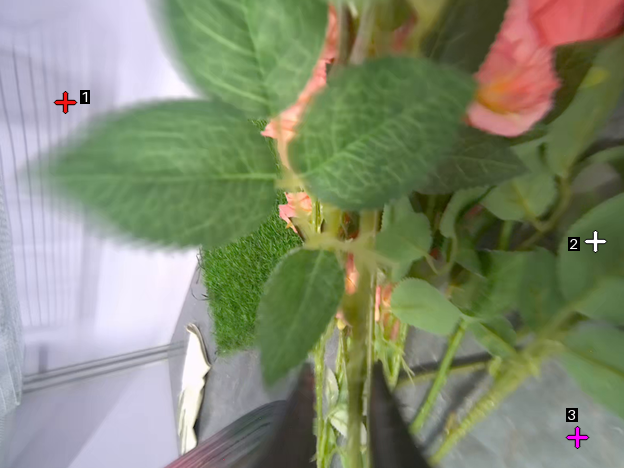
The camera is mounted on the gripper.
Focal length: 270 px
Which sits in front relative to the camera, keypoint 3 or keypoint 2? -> keypoint 2
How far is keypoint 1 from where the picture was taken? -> about 0.380m
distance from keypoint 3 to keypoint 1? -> about 0.574m
